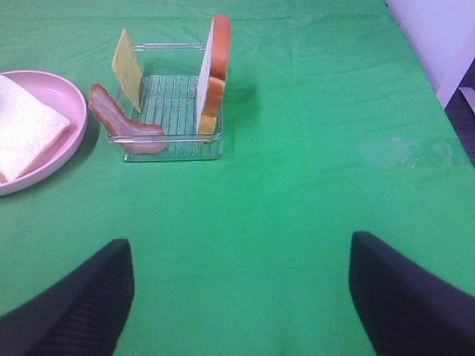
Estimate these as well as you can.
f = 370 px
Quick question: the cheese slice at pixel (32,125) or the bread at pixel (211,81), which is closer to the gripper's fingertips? The bread.
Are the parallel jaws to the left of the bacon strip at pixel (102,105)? No.
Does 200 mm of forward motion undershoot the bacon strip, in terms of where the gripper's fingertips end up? Yes.
